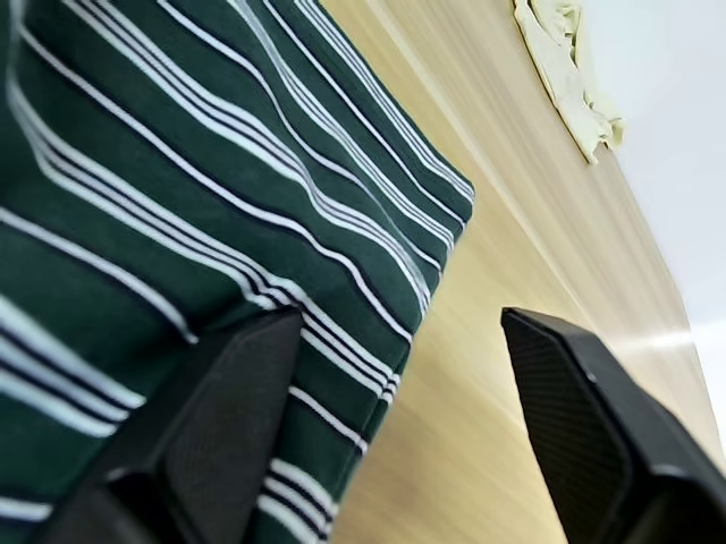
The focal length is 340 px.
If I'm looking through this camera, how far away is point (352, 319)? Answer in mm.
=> It's 108 millimetres away.
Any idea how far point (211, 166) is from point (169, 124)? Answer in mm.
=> About 13 millimetres.
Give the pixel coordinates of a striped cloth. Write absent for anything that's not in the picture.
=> (149, 169)
